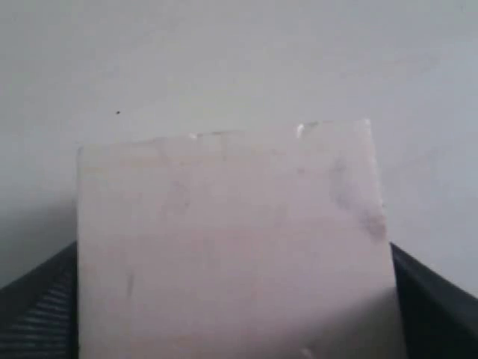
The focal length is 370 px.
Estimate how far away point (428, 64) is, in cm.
18.8
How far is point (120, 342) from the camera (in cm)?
7.7
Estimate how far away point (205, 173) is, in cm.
8.4
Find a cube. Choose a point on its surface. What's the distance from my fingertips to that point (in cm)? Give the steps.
Where the fingertips would meet: at (242, 261), depth: about 12.0 cm
Cube: at (232, 239), depth: about 8.1 cm
Forward = object depth - fingertip depth = 8.1 - 12.0 = -3.9 cm
Right of the fingertips: about -0.3 cm
Down from the fingertips: about -1.5 cm
Total distance = sqrt(forward^2 + right^2 + down^2) = sqrt((-3.9)^2 + (-0.3)^2 + (-1.5)^2) = 4.2 cm
